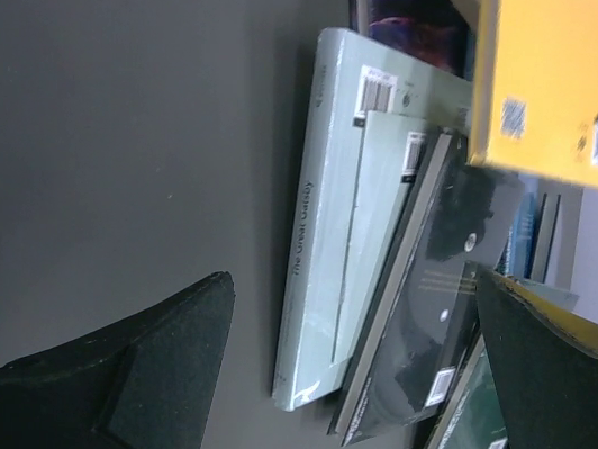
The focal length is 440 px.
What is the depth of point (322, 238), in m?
0.246
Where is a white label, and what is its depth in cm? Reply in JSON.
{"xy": [438, 392], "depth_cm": 37.4}
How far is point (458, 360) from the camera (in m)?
0.384
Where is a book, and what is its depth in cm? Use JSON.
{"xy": [361, 77], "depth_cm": 23.6}
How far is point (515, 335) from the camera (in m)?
0.112
